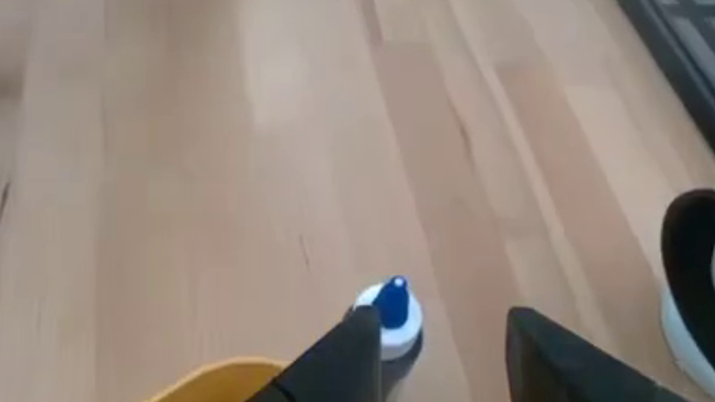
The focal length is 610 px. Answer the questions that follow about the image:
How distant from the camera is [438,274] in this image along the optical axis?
1.168ft

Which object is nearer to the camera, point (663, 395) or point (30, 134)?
point (663, 395)

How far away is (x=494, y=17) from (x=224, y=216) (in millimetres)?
291

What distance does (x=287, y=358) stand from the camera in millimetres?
315

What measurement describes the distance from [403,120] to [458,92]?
0.178ft

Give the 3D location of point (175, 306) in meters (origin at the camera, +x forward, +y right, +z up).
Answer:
(0.326, -0.097, -0.056)

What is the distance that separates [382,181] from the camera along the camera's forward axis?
0.394 metres

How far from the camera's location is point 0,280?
32.4cm

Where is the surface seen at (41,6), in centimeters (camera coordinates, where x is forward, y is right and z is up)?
(45.6, -22.6, 13.9)

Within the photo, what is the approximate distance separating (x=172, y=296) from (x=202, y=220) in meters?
0.052

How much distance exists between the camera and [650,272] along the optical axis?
1.225 ft

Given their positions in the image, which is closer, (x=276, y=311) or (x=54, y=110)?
(x=276, y=311)

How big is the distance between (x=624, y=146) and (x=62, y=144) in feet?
1.243

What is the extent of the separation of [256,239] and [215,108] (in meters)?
0.108

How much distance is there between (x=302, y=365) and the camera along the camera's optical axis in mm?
81

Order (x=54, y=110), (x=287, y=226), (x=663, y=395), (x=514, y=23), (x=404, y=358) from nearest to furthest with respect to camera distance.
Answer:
(x=663, y=395) → (x=404, y=358) → (x=287, y=226) → (x=54, y=110) → (x=514, y=23)

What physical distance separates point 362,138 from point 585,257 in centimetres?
16.5

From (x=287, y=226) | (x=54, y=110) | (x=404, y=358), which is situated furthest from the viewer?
(x=54, y=110)

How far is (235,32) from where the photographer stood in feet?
1.518

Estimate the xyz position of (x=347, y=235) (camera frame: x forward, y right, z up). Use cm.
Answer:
(36.6, -0.6, -2.1)

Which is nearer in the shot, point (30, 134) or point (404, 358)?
point (404, 358)

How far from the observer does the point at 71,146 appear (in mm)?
382

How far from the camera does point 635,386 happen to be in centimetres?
7.4
